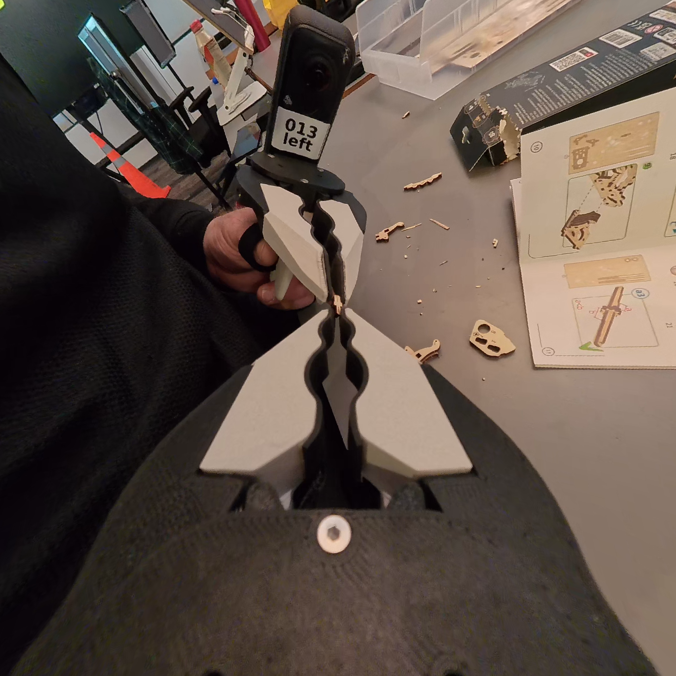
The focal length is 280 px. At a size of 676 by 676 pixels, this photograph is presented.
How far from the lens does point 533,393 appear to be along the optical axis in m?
0.175

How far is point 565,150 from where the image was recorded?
183 millimetres

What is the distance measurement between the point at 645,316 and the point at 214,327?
0.276 m

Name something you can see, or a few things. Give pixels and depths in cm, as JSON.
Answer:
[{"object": "torn black box", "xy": [548, 102], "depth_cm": 26.2}, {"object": "open instruction booklet", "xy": [603, 237], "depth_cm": 19.6}]

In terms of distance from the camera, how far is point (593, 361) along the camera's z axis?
17.0 centimetres

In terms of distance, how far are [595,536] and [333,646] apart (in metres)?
0.165

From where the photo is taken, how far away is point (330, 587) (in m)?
0.043

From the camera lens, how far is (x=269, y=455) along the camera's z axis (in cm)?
6.6

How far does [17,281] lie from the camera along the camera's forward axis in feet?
0.430

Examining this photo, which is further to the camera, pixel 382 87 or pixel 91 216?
pixel 382 87

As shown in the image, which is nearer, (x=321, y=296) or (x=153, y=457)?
(x=153, y=457)

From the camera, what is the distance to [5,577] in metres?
0.107

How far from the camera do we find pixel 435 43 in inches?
13.93

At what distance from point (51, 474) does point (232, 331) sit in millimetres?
121

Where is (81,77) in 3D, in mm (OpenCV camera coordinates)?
(-2211, -2247, 2448)

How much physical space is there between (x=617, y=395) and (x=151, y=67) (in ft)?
16.755

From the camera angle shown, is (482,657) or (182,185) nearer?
(482,657)

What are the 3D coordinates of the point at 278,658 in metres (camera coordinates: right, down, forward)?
(-0.008, 0.042, 0.037)
